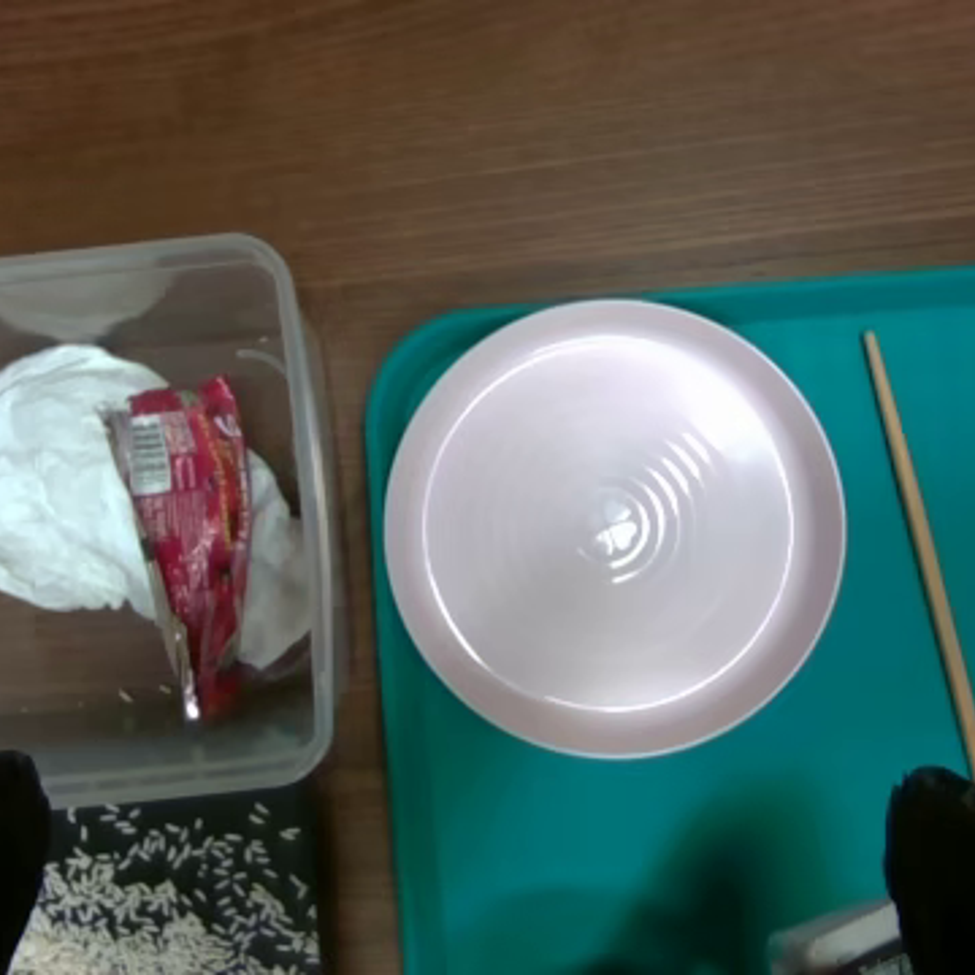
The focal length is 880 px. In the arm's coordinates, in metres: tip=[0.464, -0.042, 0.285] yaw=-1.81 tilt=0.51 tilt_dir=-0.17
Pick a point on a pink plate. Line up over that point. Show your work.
Pink plate: pixel (616, 518)
Where the gripper would land: (491, 604)
Gap right in the picture ~ 0.053 m
Gap up in the picture ~ 0.038 m
Picture right, in the arm's axes = (cos(yaw), sin(yaw)) = (cos(-1.81), sin(-1.81)) = (-0.237, -0.972)
Picture up, in the arm's axes = (-sin(yaw), cos(yaw)) = (0.972, -0.237)
Move = gap right * picture right + gap up * picture up = 0.053 * (-0.237, -0.972) + 0.038 * (0.972, -0.237) = (0.024, -0.061) m
New position = tip + move = (0.464, -0.042) + (0.024, -0.061) = (0.488, -0.103) m
Length of the move = sqrt(0.024**2 + (-0.061)**2) = 0.066 m
Already lined up (within 0.02 m)? 0.066 >= 0.02, so no
